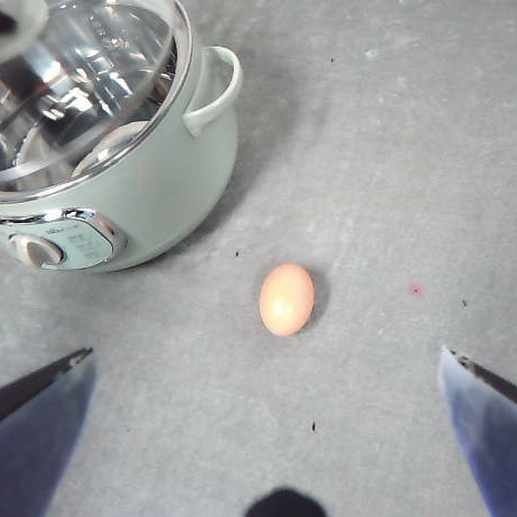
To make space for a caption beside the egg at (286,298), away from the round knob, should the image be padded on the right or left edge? right
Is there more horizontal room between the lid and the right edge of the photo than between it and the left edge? yes
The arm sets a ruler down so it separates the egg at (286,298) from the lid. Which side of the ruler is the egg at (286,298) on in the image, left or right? right
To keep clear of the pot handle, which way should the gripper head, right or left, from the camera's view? right
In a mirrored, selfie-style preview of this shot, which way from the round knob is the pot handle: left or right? left
